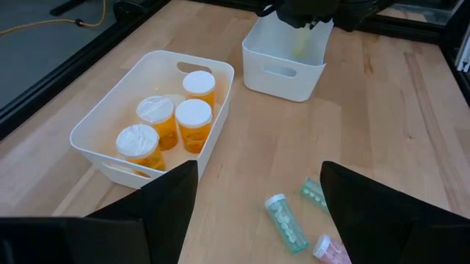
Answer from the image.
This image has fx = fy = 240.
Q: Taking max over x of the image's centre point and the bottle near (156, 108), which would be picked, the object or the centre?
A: the centre
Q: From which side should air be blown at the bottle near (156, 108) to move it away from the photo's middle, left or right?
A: right
